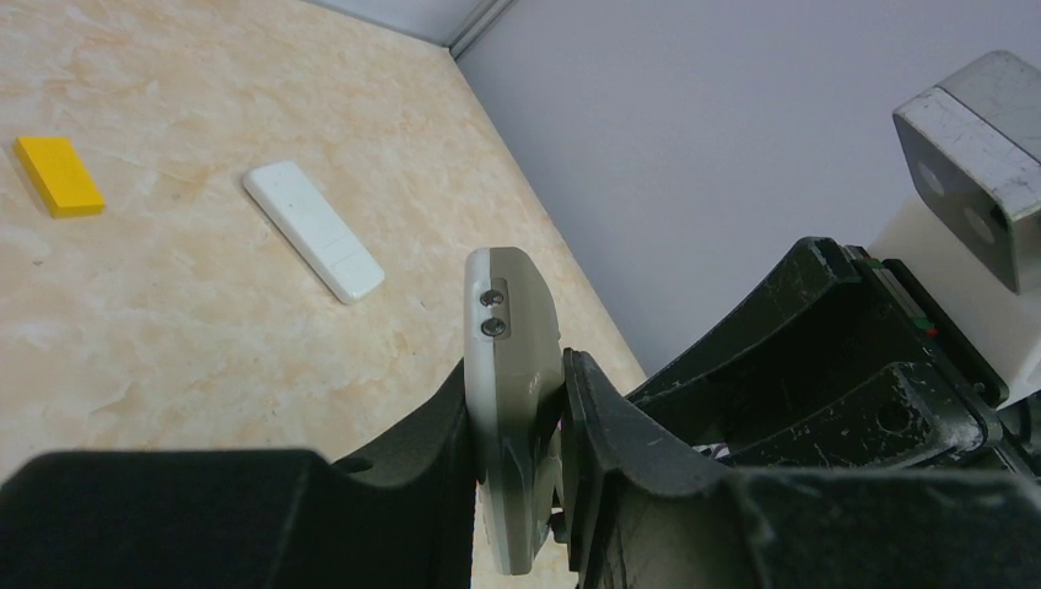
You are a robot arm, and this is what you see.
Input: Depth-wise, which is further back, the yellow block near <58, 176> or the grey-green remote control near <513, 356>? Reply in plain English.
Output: Out of the yellow block near <58, 176> and the grey-green remote control near <513, 356>, the one further from the camera is the yellow block.
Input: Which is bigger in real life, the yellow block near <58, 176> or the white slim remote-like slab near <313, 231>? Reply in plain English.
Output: Of the yellow block near <58, 176> and the white slim remote-like slab near <313, 231>, the one you would call bigger is the white slim remote-like slab.
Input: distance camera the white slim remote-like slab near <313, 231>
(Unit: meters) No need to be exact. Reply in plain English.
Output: The distance between the camera and the white slim remote-like slab near <313, 231> comes out to 0.44 m.
